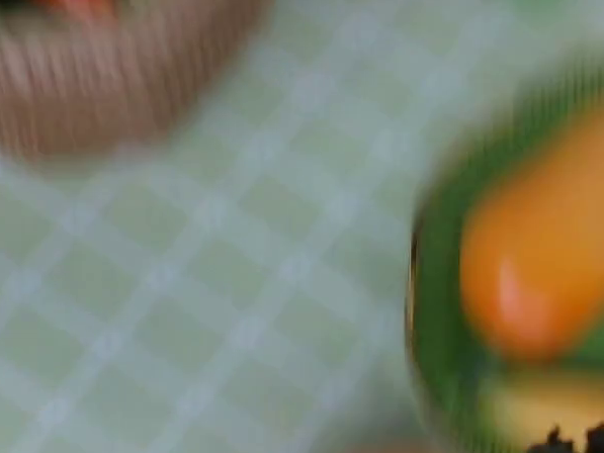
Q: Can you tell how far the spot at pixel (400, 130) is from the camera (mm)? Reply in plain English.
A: Measured from the camera, the spot at pixel (400, 130) is 428 mm away.
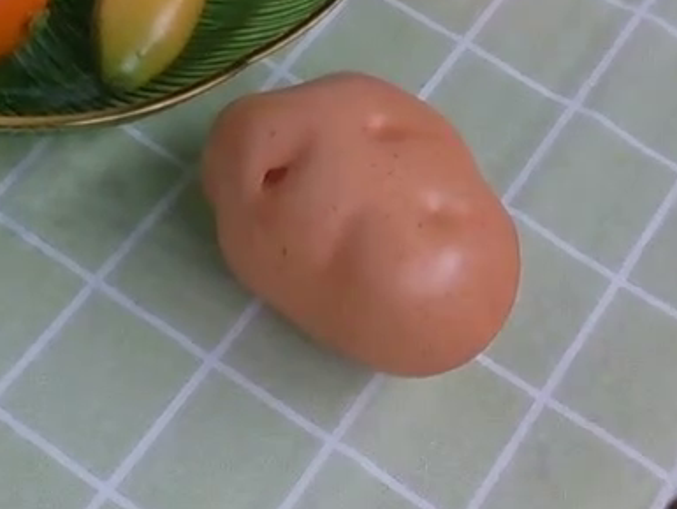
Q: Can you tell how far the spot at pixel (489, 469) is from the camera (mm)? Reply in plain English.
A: Measured from the camera, the spot at pixel (489, 469) is 430 mm away.
